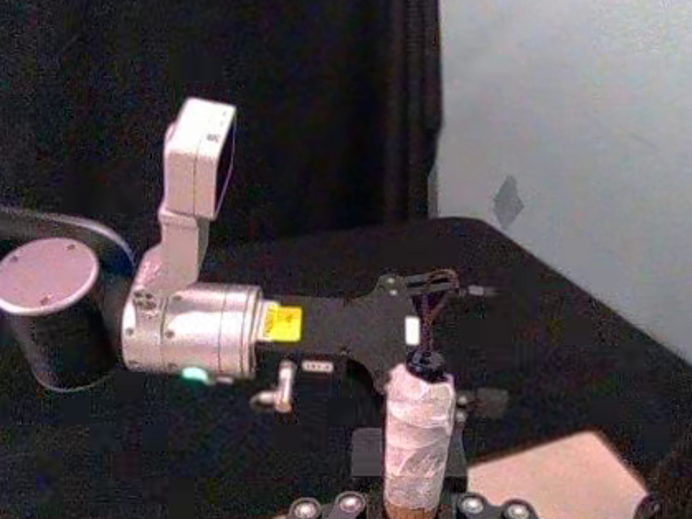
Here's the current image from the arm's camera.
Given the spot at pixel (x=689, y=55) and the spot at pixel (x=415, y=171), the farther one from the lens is the spot at pixel (x=415, y=171).
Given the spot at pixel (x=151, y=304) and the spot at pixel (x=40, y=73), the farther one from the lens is the spot at pixel (x=40, y=73).
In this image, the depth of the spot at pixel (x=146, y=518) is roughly 436 mm.
